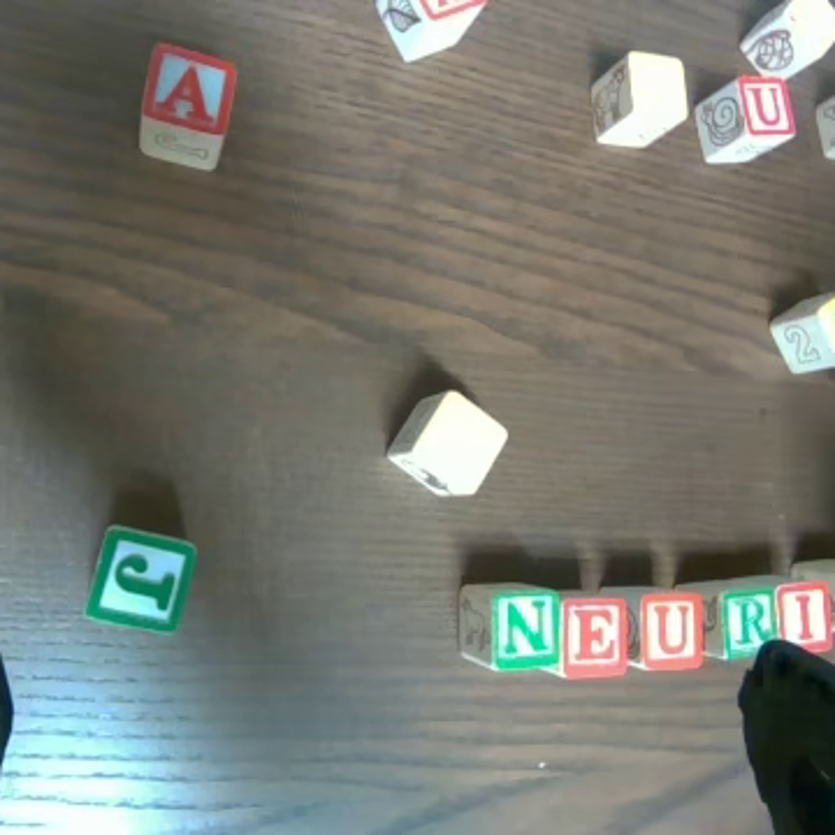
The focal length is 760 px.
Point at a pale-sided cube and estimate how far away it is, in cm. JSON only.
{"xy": [639, 93], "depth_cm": 33.4}
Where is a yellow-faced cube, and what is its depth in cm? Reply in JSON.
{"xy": [824, 332], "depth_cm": 35.7}
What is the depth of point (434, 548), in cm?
31.3
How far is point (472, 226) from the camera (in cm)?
33.5
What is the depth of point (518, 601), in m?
0.288
